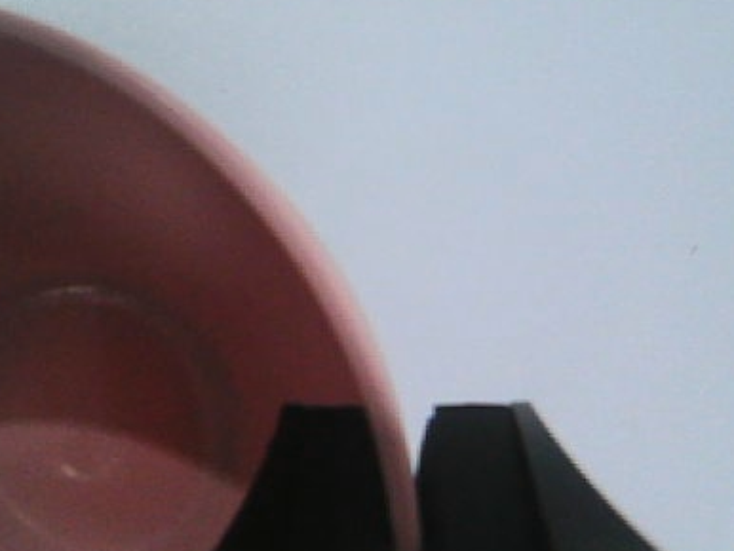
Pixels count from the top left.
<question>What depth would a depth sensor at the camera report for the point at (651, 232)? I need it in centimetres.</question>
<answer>approximately 46.0 cm</answer>
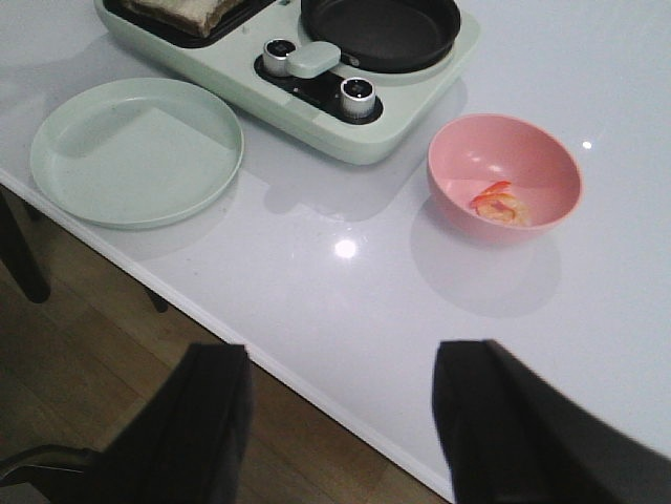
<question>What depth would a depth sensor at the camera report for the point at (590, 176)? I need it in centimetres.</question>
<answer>approximately 53.0 cm</answer>
